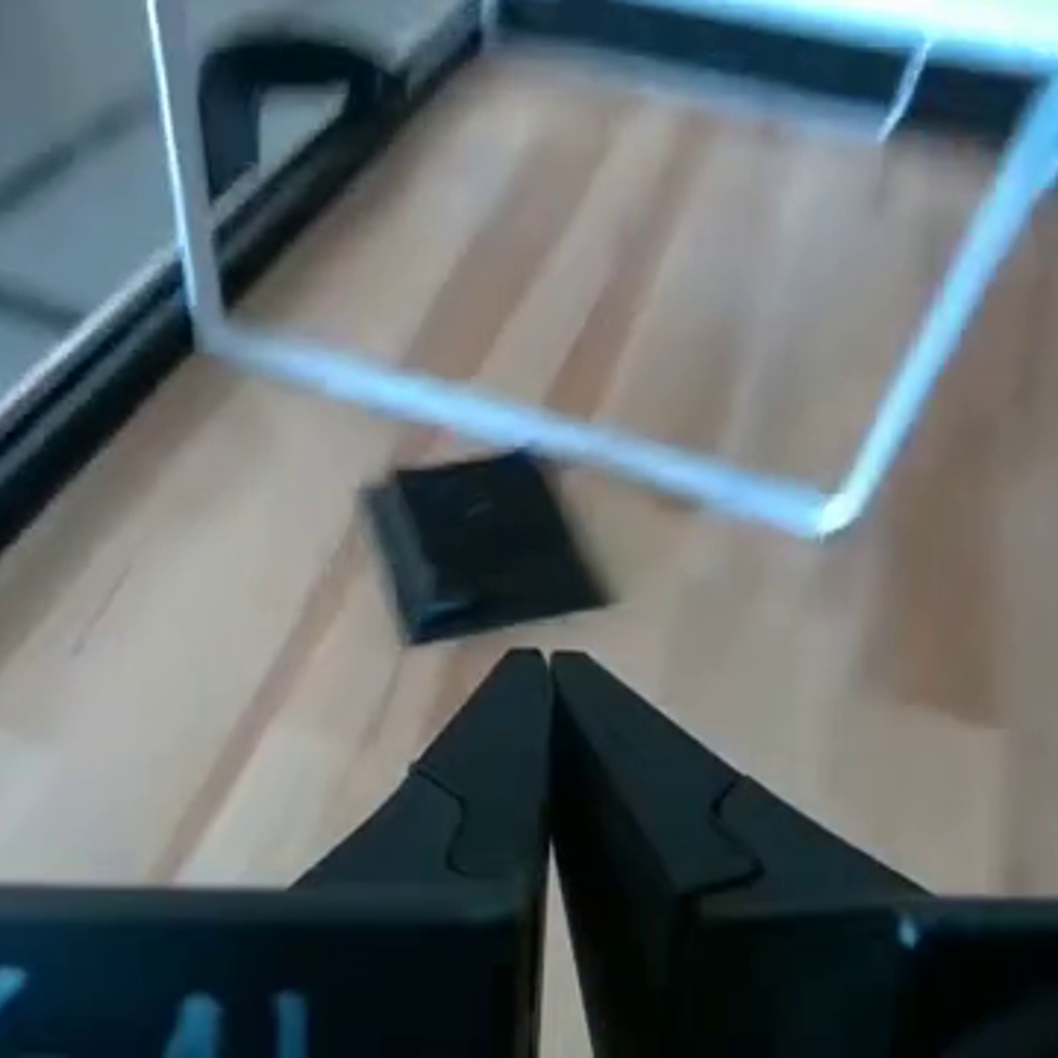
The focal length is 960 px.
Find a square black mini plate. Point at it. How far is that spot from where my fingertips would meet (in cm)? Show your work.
Where the fingertips would meet: at (562, 703), depth ≈ 11.0 cm
Square black mini plate: at (483, 559), depth ≈ 27.1 cm
Ahead = object depth − fingertip depth = 27.1 − 11.0 = 16.1 cm
Right of the fingertips ≈ -0.7 cm
Down from the fingertips ≈ -1.3 cm
Straight-line distance = √(ahead² + right² + down²) = √(16.1² + (-0.7)² + (-1.3)²) = 16.2 cm
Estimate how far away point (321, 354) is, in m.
0.340
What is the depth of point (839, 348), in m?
0.367
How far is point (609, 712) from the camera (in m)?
0.087
